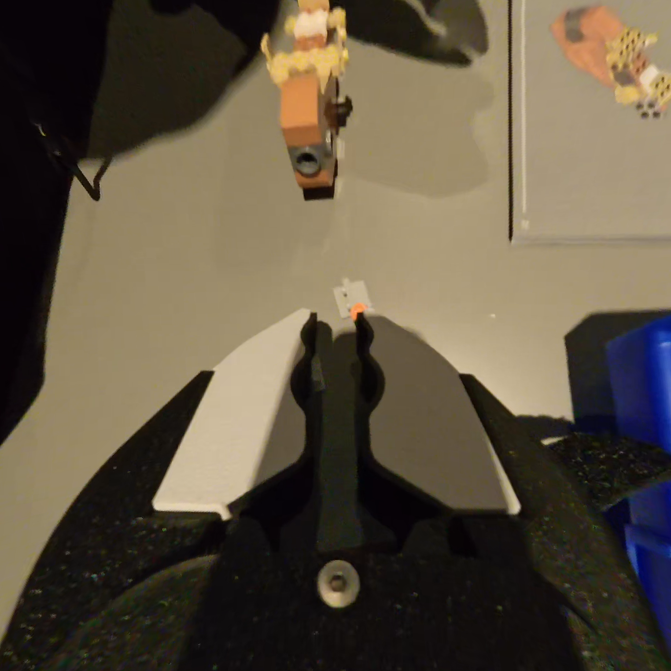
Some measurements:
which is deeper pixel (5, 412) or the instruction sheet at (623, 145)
pixel (5, 412)
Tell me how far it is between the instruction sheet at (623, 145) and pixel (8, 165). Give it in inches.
12.2
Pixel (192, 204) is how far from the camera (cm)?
20.9
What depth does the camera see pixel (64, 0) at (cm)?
21.6
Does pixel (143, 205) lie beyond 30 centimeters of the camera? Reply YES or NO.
NO
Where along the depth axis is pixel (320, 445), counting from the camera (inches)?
6.6
